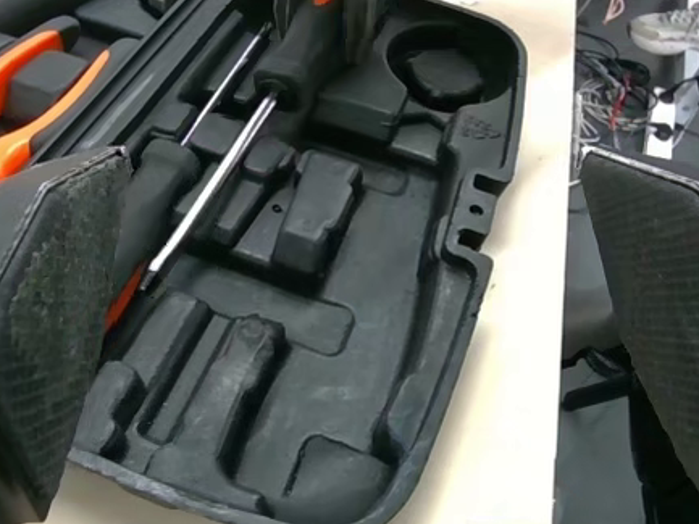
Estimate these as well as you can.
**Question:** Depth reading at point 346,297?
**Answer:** Point 346,297 is at a depth of 0.226 meters.

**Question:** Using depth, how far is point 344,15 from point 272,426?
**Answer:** Point 272,426 lies at a distance from point 344,15 of about 0.170 meters.

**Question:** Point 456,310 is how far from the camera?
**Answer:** The camera is separated from point 456,310 by 0.208 meters.

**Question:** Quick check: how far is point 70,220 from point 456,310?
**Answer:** Between point 70,220 and point 456,310, the distance is 0.152 meters.

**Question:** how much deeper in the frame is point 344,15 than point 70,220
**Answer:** Along the optical axis, point 344,15 is offset behind point 70,220 by 0.189 meters.

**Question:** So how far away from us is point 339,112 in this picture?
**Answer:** Point 339,112 is at a depth of 0.260 meters.

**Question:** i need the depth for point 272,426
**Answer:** The depth at point 272,426 is 0.194 meters.

